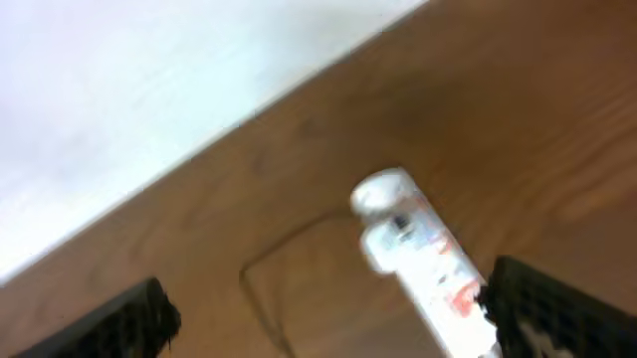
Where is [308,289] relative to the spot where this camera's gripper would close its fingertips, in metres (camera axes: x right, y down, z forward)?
(-0.009, 0.105, 0.305)

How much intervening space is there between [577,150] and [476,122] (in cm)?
11.2

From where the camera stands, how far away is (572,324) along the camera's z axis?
0.216 ft

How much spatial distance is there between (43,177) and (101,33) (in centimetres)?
24.3

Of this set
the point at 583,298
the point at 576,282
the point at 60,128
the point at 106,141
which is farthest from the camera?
the point at 106,141

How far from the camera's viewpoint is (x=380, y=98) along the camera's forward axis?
0.464 m

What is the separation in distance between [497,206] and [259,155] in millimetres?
327

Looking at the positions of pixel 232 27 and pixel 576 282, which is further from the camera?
pixel 232 27

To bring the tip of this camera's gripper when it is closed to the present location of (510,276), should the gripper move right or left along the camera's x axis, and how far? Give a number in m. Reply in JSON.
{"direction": "right", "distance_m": 0.052}

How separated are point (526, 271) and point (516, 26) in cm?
48.4

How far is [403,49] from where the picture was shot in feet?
1.590

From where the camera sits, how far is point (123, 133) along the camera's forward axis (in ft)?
1.452

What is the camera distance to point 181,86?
1.385ft

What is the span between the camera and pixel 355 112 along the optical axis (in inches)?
18.41

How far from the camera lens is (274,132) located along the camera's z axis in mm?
499

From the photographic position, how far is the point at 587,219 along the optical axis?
33.8 cm

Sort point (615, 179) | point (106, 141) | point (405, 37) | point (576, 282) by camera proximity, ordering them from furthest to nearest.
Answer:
1. point (405, 37)
2. point (106, 141)
3. point (615, 179)
4. point (576, 282)

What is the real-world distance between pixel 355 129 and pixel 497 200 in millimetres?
199

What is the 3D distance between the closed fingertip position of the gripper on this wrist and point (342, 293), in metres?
0.310

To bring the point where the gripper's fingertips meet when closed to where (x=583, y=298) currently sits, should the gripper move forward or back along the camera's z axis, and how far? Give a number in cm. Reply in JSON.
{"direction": "back", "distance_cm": 2.8}

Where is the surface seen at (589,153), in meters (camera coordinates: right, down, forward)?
(0.308, -0.027, 0.360)

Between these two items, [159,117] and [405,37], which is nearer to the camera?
[159,117]

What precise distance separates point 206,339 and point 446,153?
0.394 m

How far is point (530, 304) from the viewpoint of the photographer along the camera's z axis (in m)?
0.077

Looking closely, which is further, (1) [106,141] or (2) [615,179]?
(1) [106,141]

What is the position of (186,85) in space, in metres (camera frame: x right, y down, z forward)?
(-0.170, -0.122, 0.424)

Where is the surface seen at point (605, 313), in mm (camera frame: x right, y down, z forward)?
(57, 27, 63)
